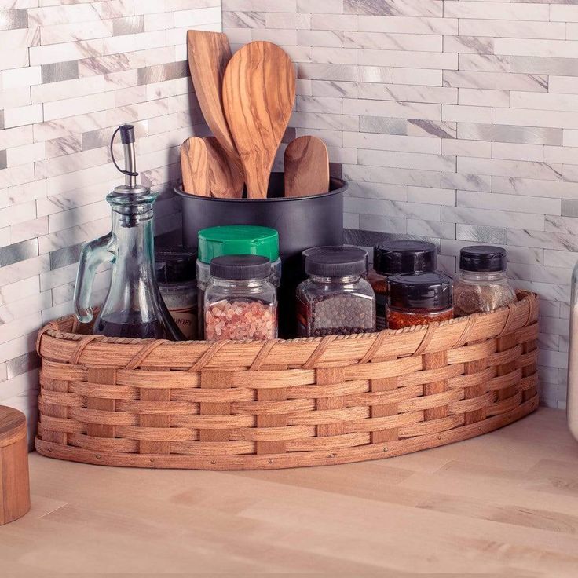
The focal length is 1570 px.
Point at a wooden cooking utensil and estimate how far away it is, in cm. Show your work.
Position in the image: (257, 108)
Endpoints: (254, 196), (259, 41)
Span in the image = √((259 − 254)² + (196 − 41)²) = 155 px
Physical span ≈ 13.9 cm
Depth = focal length × physical span ÷ span in the image = 1570 × 13.9 ÷ 155 = 140.8 cm
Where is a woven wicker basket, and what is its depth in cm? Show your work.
Position in the image: (283, 396)
Endpoints: (40, 411), (535, 376)
Span in the image = √((535 − 40)² + (411 − 376)²) = 496 px
Physical span ≈ 39.4 cm
Depth = focal length × physical span ÷ span in the image = 1570 × 39.4 ÷ 496 = 124.7 cm
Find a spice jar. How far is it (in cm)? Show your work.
Position in the image: (235, 247)
Endpoints: (196, 272), (276, 231)
Span in the image = √((276 − 196)² + (272 − 231)²) = 90 px
Physical span ≈ 7.4 cm
Depth = focal length × physical span ÷ span in the image = 1570 × 7.4 ÷ 90 = 129.1 cm
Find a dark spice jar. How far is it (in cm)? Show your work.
Position in the image: (335, 293)
Endpoints: (332, 334), (338, 246)
Span in the image = √((338 − 332)² + (334 − 246)²) = 88 px
Physical span ≈ 7.2 cm
Depth = focal length × physical span ÷ span in the image = 1570 × 7.2 ÷ 88 = 128.5 cm
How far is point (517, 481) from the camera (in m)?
1.23
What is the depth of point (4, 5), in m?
1.22
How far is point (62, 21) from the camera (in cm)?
127.4
